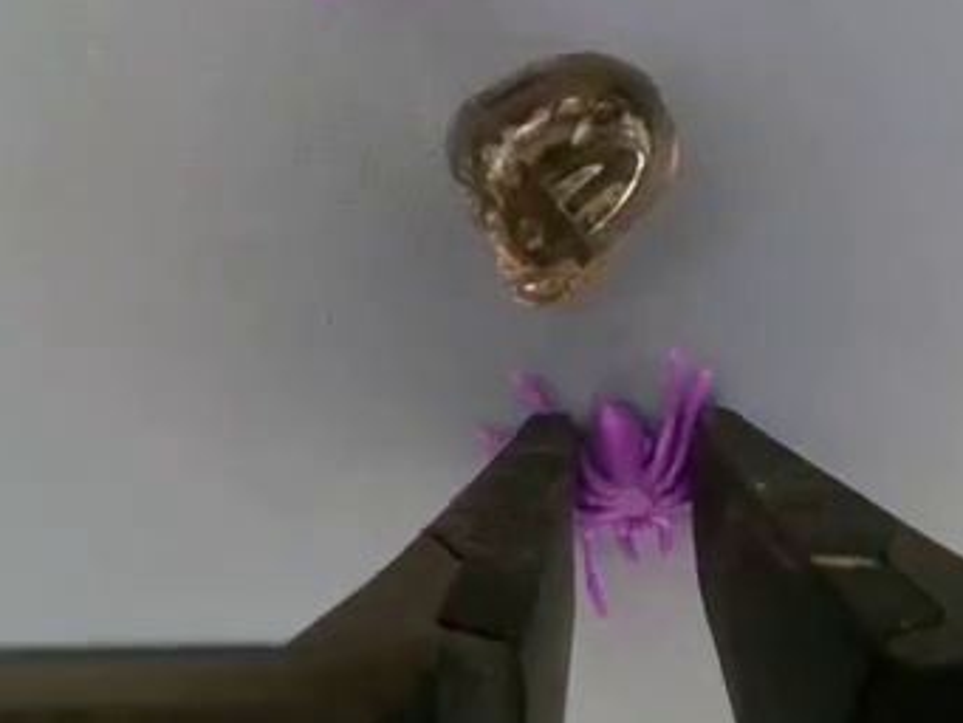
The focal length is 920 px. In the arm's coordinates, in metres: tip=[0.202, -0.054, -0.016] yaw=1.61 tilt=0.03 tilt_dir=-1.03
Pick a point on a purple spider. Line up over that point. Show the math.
Purple spider: at (625, 433)
Spot straight below the gripper: (621, 470)
Error right in the picture ≈ -0.001 m
Error up in the picture ≈ 0.008 m
Picture right, in the arm's axes = (cos(yaw), sin(yaw)) = (cos(1.61), sin(1.61)) = (-0.039, 0.999)
Picture up, in the arm's axes = (-sin(yaw), cos(yaw)) = (-0.999, -0.039)
Move = error right · picture right + error up · picture up = -0.001 · (-0.039, 0.999) + 0.008 · (-0.999, -0.039) = (-0.008, -0.001) m
Target = tip + move = (0.202, -0.054) + (-0.008, -0.001) = (0.194, -0.055) m
Length of the move = √((-0.008)² + (-0.001)²) = 0.008 m
Already lined up (within 0.02 m)? 0.008 < 0.02, so yes
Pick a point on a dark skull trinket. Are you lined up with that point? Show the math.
Dark skull trinket: at (566, 168)
Spot straight below the gripper: (621, 470)
Error right in the picture ≈ -0.008 m
Error up in the picture ≈ 0.038 m
Picture right, in the arm's axes = (cos(yaw), sin(yaw)) = (cos(1.61), sin(1.61)) = (-0.039, 0.999)
Picture up, in the arm's axes = (-sin(yaw), cos(yaw)) = (-0.999, -0.039)
Move = error right · picture right + error up · picture up = -0.008 · (-0.039, 0.999) + 0.038 · (-0.999, -0.039) = (-0.038, -0.009) m
Target = tip + move = (0.202, -0.054) + (-0.038, -0.009) = (0.164, -0.063) m
Length of the move = √((-0.038)² + (-0.009)²) = 0.039 m
Lined up (within 0.02 m)? 0.039 ≥ 0.02, so no
